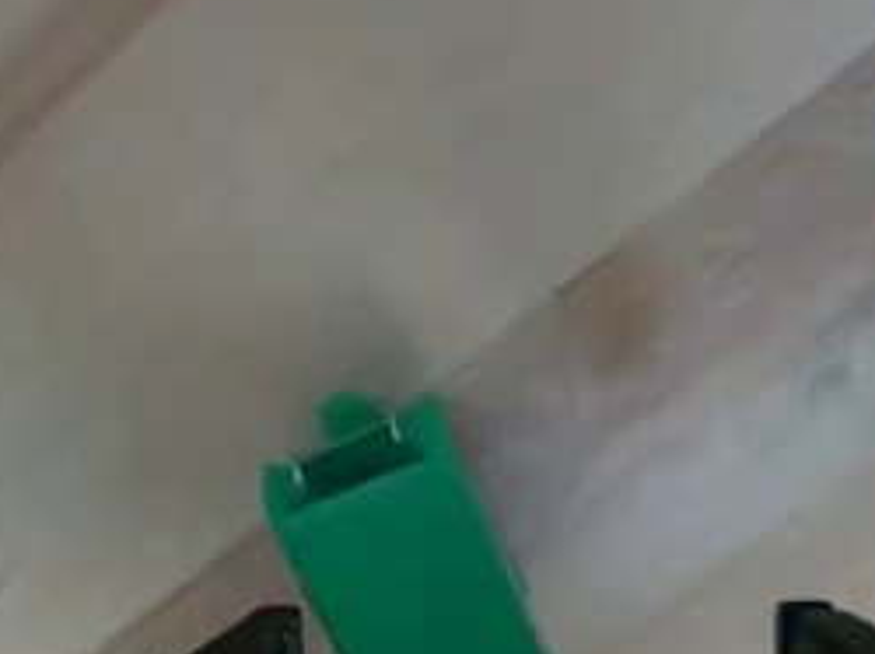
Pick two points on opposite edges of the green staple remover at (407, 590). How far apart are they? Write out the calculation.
True span ≈ 1.8 cm
Endpoints: (324, 626), (504, 549)
Span in pixels = √((504 - 324)² + (626 - 549)²) = 196 px
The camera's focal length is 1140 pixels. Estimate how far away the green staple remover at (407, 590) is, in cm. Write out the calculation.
Depth = focal length · true span / span in pixels = 1140 · 1.8 / 196 = 10.5 cm
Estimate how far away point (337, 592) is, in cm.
10.5
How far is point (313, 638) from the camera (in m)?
0.131
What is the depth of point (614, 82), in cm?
9.3
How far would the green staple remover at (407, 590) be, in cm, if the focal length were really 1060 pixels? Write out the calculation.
Depth = focal length · true span / span in pixels = 1060 · 1.8 / 196 = 9.7 cm
